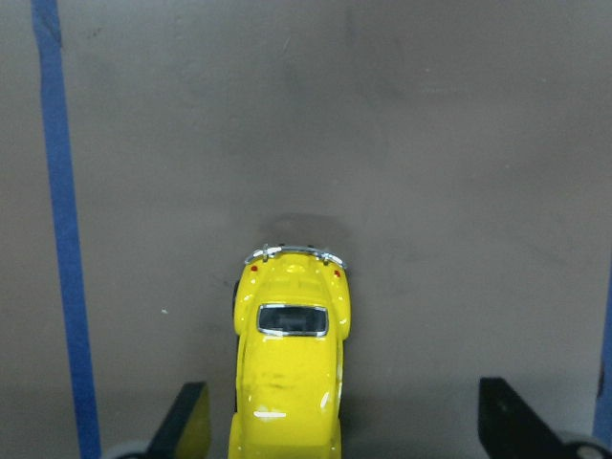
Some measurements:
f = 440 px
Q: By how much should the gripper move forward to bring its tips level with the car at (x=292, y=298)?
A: 0.9 cm.
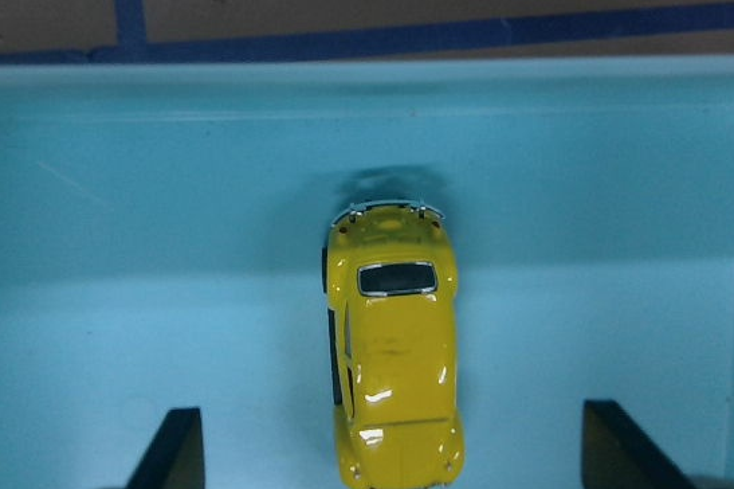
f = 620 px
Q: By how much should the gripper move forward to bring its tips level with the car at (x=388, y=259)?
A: 4.1 cm.
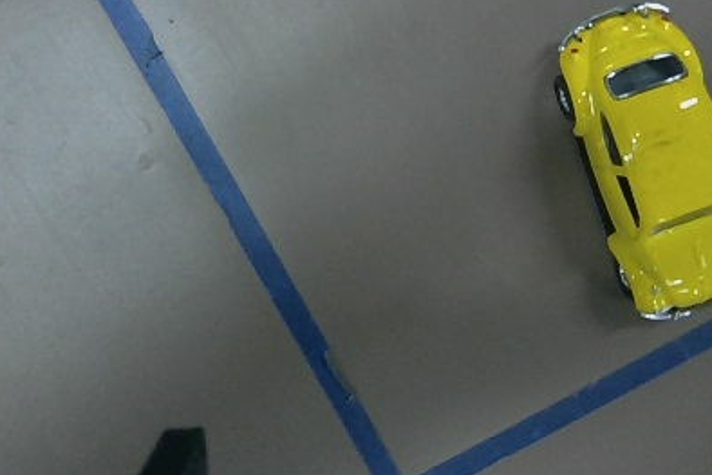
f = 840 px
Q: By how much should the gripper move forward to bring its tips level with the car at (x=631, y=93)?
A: 12.1 cm.
